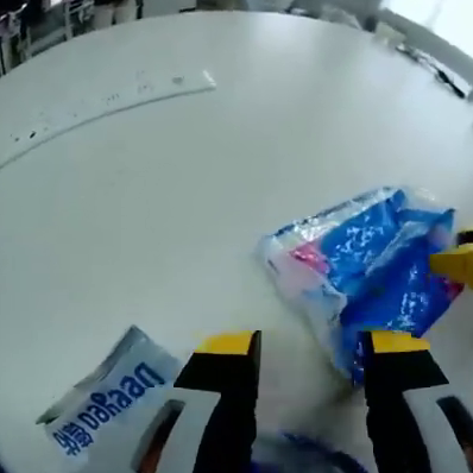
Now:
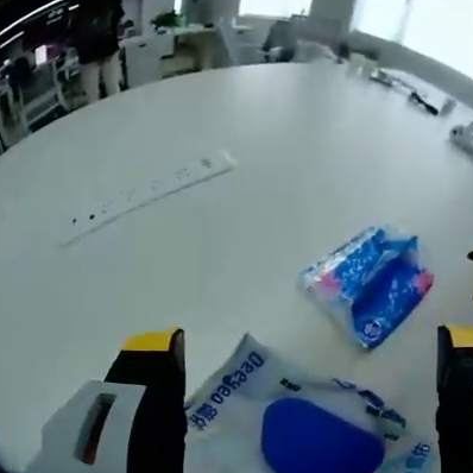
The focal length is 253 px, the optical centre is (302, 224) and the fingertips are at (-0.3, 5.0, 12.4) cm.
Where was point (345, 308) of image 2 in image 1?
[331, 308]
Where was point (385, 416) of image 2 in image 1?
out of view
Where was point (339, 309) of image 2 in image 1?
[320, 308]
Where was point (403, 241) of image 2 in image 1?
[432, 214]
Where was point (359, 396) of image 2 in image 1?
[326, 461]
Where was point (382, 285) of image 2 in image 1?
[397, 276]
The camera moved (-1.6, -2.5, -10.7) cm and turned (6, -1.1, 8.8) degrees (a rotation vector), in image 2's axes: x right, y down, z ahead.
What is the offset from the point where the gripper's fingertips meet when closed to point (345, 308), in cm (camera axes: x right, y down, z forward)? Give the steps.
Same point in image 1: (331, 308)
Lens distortion: small
With the camera's turn undone = (331, 308) rotated by (-6, 1.1, -8.8) degrees = (352, 333)
Parallax in y = 333 - 308 = 25 px
Pixels from centre = 333 - 224 = 109 px
Depth = (focal length * move down - pixels from centre * move ahead) / parallax = (253 * (-2.5) - 109 * (-10.7)) / 25 = (-632.5 - (-1166.3)) / 25 = 533.8 / 25 = 21.4 cm
Right of the camera ≈ 3.8 cm
Down from the camera ≈ 7.4 cm
From the fingertips = (right, down, depth) - fingertips = (3.8, 7.4, 21.4) - (-0.3, 5.0, 12.4) = (4.1, 2.4, 9.0) cm
Is that point where the fingertips would close? no
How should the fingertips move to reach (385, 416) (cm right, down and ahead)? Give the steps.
Same point in image 1: out of view, so can't triangulate
Depth ≈ 16.8 cm
Right of the camera ≈ 7.4 cm
Down from the camera ≈ 17.0 cm
From the fingertips = (right, down, depth) - fingertips = (7.4, 17.0, 16.8) - (-0.3, 5.0, 12.4) = (7.7, 12.0, 4.4) cm
Is that point where the fingertips would close? no
